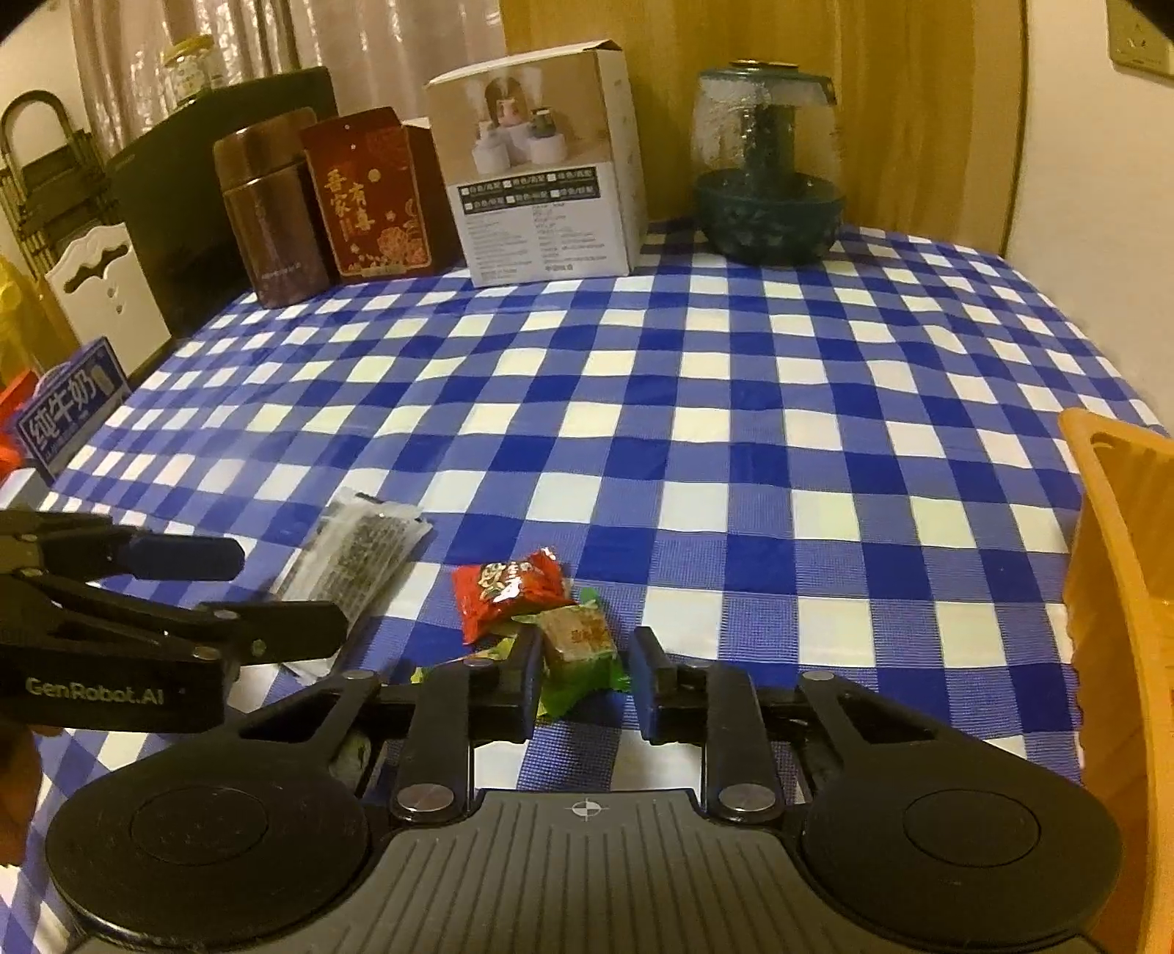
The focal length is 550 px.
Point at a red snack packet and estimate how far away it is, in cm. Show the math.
Pixel: (495, 591)
Opposite edges: (458, 608), (560, 568)
Apparent size = √((560 - 458)² + (608 - 568)²) = 110 px
Real size ≈ 3.9 cm
Depth = focal length × real size / apparent size = 550 × 3.9 / 110 = 19.5 cm
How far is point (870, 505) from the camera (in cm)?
21.0
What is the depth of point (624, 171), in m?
0.359
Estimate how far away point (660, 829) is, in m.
0.053
